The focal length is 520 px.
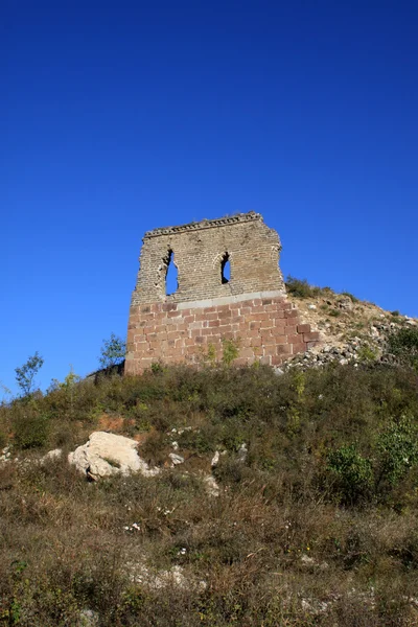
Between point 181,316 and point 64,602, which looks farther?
point 181,316

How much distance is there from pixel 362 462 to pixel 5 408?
965 centimetres

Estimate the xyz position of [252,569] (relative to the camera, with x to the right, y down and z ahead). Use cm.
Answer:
(47, 279, 571)

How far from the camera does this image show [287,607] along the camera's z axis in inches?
202

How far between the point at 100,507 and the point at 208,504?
5.18 feet

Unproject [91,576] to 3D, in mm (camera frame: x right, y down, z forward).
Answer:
(-1212, 2709, 5395)

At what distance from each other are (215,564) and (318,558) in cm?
140

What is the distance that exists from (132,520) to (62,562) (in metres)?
1.92

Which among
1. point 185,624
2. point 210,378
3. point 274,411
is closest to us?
point 185,624

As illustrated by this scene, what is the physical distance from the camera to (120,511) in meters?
7.47

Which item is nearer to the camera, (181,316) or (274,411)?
(274,411)

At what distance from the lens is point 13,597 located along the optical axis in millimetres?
5086

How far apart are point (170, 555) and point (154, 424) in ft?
17.0

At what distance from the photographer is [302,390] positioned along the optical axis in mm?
11430

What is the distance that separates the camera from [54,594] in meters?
5.12

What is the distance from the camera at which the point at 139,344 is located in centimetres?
1711

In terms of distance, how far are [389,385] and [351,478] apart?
3.80 meters

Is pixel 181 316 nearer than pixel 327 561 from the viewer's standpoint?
No

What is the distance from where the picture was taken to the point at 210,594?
17.7ft

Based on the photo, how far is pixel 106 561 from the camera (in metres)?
5.47

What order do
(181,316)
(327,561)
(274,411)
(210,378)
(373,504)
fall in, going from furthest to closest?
(181,316)
(210,378)
(274,411)
(373,504)
(327,561)

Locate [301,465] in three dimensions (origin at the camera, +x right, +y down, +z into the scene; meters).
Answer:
(1.59, 2.61, 8.98)

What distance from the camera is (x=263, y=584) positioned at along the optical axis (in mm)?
5426
